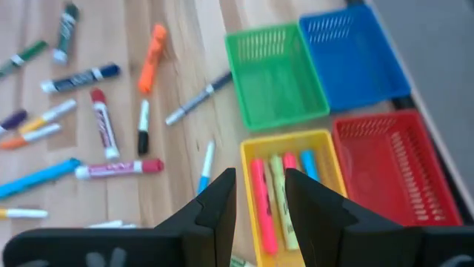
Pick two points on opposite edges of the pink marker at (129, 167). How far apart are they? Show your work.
Physical size ~ 12.2 cm
Opposite edges: (76, 173), (162, 164)
Size in pixels = sqrt((162 - 76)**2 + (173 - 164)**2) = 86 px
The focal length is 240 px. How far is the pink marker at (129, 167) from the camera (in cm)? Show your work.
Depth = focal length * physical size / size in pixels = 240 * 12.2 / 86 = 34.0 cm
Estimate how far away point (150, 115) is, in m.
0.376
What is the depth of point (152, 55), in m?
0.392
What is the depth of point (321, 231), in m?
0.070
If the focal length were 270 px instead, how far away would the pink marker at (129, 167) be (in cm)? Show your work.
Depth = focal length * physical size / size in pixels = 270 * 12.2 / 86 = 38.3 cm
